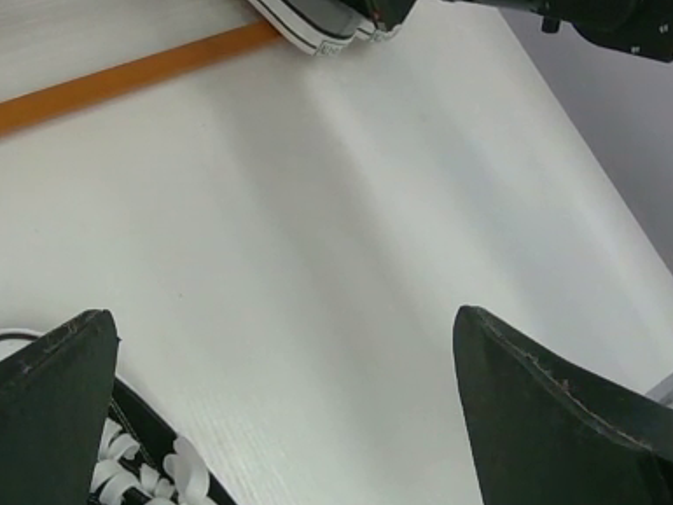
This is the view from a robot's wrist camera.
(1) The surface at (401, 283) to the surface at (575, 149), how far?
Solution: 0.296 meters.
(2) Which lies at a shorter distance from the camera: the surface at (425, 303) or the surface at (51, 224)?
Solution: The surface at (51, 224).
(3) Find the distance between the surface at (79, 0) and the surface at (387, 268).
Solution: 0.325 meters.
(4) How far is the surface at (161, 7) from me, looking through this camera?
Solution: 0.554 meters.
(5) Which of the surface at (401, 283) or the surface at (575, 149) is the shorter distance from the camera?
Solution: The surface at (401, 283).
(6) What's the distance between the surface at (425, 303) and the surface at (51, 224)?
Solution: 0.293 meters.
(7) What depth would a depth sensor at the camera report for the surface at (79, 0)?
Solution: 0.520 meters.
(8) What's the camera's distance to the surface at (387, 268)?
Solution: 0.557 meters.
